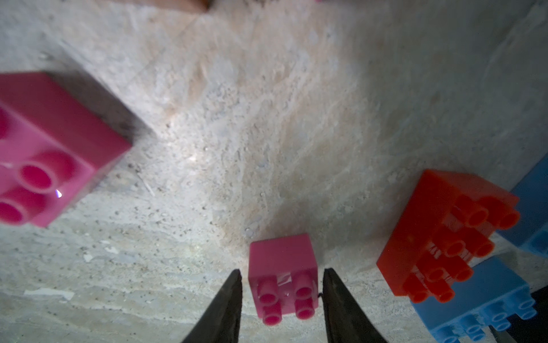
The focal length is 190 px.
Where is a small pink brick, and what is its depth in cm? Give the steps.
Location: (281, 256)
Edge pixels: (250, 286), (317, 273)
Size in pixels = sqrt((317 - 250)^2 + (286 - 273)^2) = 68 px
Real size ≈ 3.0 cm
Depth = focal length * real size / size in pixels = 190 * 3.0 / 68 = 8.4 cm
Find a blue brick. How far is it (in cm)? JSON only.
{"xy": [489, 297], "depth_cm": 12.1}
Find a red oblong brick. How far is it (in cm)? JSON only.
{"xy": [439, 225], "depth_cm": 8.4}
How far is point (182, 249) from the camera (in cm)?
9.7
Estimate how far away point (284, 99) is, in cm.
7.1
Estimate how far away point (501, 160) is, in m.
0.094
